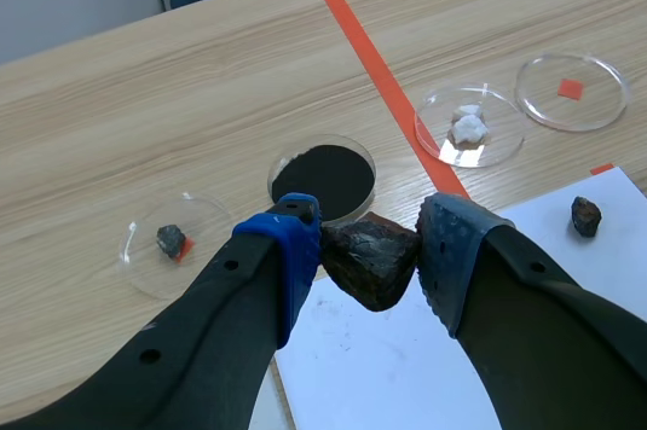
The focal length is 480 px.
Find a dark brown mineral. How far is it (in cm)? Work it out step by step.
Location: (369, 253)
Opposite edges: (348, 293), (383, 217)
Span in pixels = √((383 − 348)² + (293 − 217)²) = 84 px
True span ≈ 2.6 cm
Distance from the camera = focal length × true span ÷ span in pixels = 480 × 2.6 ÷ 84 = 14.9 cm
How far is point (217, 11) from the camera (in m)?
0.539
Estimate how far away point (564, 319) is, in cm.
8.6
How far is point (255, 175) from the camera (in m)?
0.409
